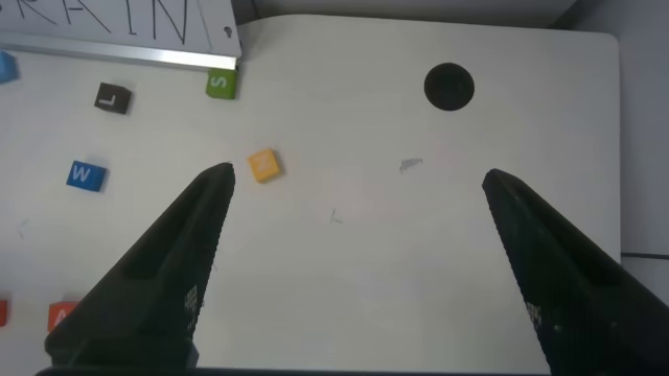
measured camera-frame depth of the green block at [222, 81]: 39cm
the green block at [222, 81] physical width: 3cm
